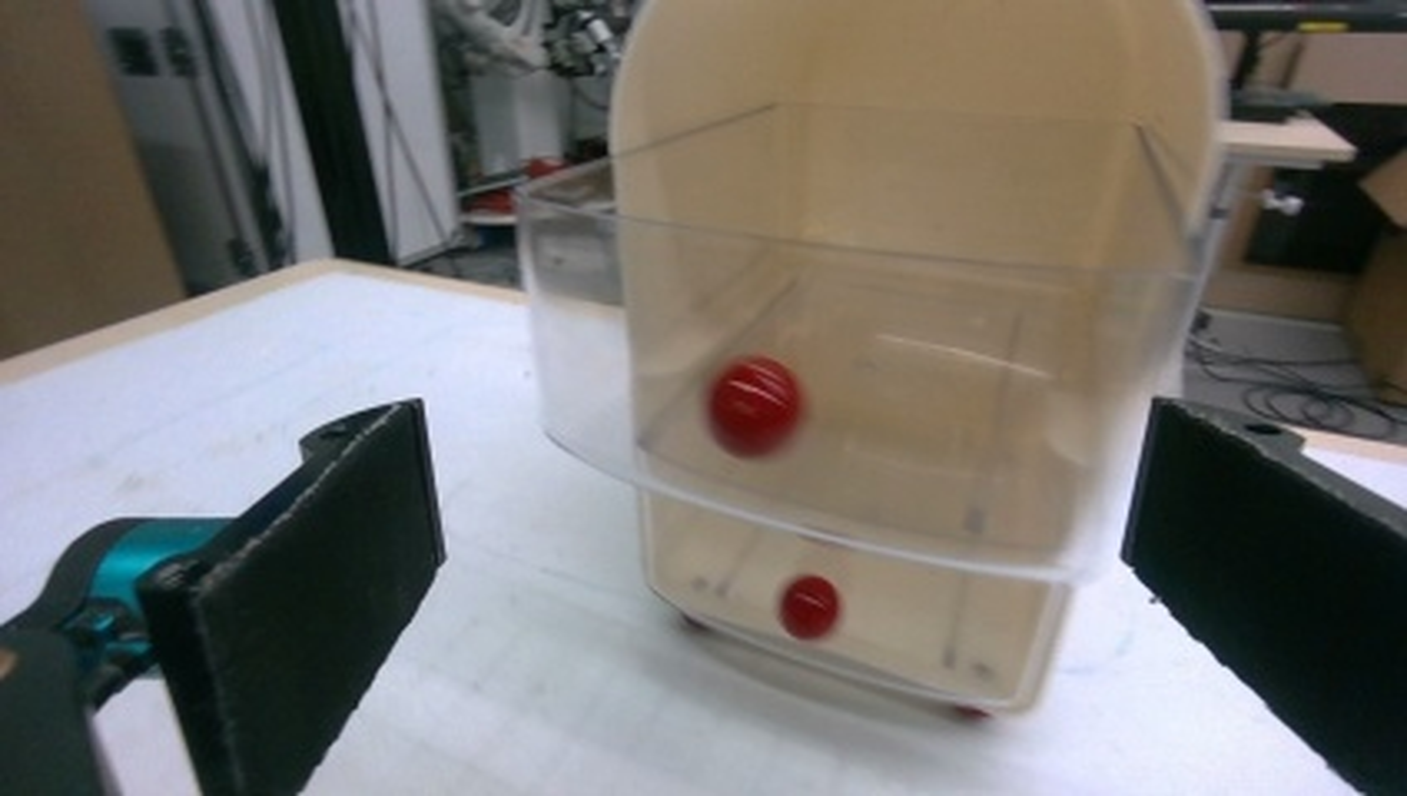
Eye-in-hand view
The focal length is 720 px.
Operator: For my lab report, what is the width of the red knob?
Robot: approx. 0.015 m
